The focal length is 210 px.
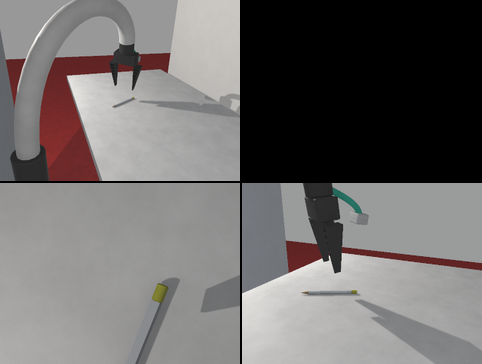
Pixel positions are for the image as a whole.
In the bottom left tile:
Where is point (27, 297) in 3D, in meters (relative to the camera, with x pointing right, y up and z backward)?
(-0.081, -0.021, -0.190)

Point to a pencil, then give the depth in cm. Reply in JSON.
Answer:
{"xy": [134, 356], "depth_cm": 16.6}

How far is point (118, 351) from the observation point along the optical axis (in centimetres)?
17.7

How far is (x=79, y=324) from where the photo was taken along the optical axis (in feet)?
0.599

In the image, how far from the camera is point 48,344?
186 mm

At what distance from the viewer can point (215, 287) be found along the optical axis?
0.168 meters

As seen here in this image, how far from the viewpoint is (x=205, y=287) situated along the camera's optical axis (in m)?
0.169

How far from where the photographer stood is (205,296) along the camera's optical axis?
0.169 meters

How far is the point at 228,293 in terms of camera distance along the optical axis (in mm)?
167

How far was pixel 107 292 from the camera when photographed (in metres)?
0.180

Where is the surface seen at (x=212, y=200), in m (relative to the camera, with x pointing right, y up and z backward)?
(0.074, 0.058, -0.171)
